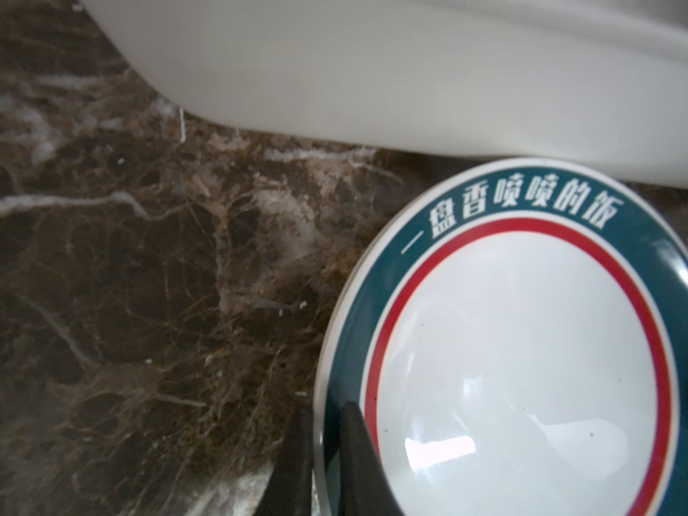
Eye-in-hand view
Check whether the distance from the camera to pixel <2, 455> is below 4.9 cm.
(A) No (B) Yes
(A) No
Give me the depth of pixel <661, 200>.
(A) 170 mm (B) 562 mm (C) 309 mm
(A) 170 mm
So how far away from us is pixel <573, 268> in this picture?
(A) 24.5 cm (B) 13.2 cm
(B) 13.2 cm
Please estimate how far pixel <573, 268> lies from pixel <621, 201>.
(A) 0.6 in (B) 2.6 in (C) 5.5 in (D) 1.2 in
(D) 1.2 in
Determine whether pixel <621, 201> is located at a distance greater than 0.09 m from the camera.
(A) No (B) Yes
(B) Yes
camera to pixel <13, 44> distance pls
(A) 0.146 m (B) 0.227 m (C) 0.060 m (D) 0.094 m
(D) 0.094 m
